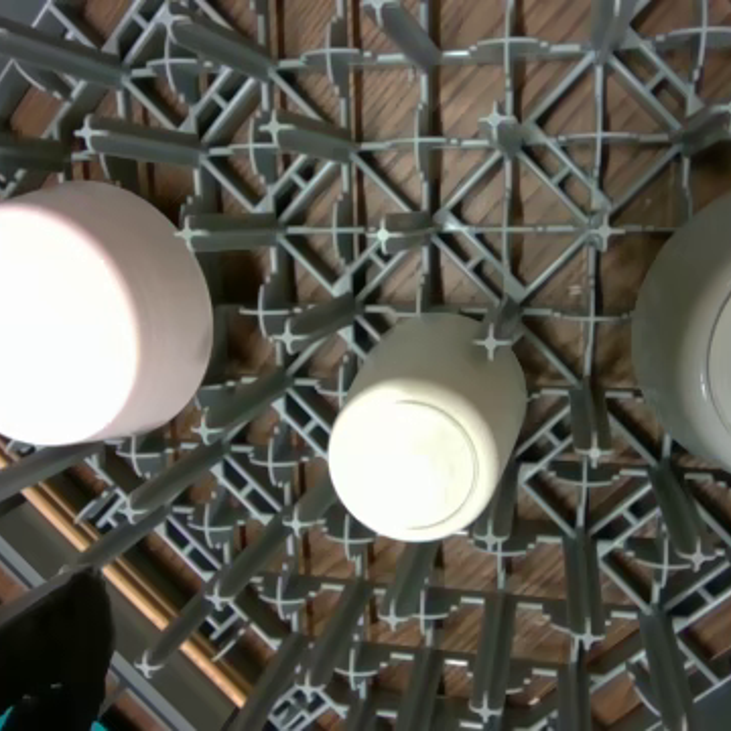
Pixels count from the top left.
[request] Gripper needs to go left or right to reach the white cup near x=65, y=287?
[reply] left
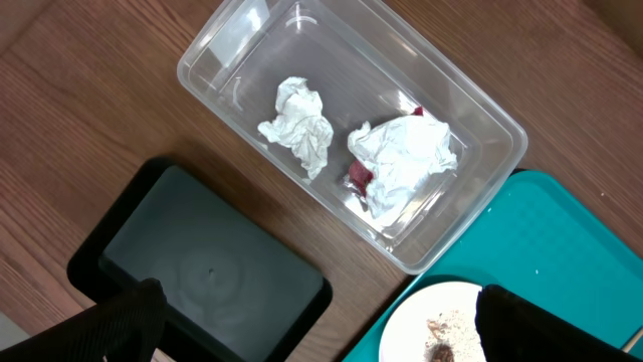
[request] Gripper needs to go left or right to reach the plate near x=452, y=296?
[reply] right
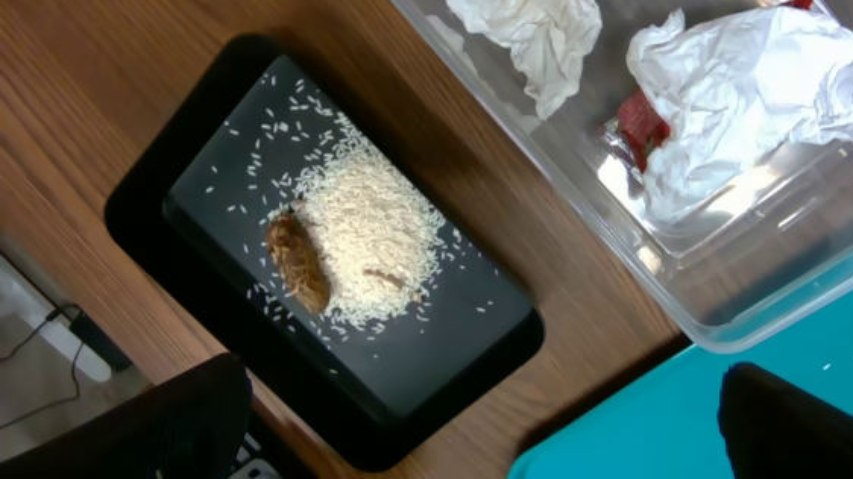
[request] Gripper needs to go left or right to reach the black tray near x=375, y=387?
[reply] left
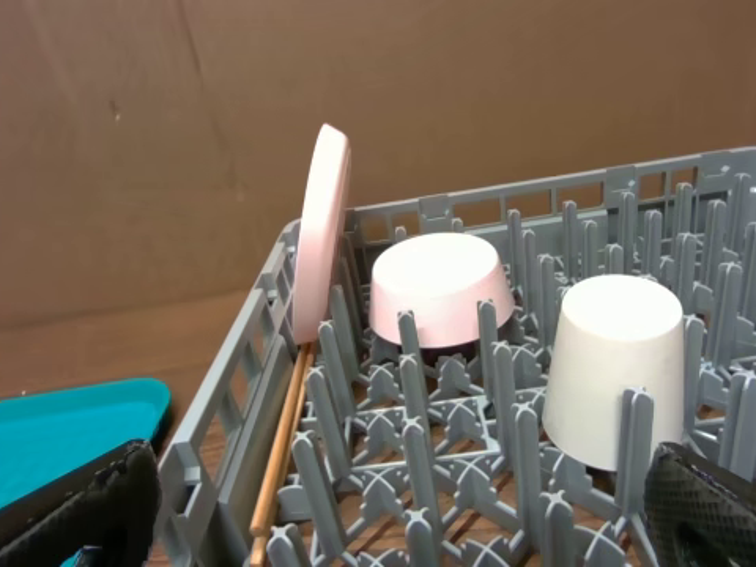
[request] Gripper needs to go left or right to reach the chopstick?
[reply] left
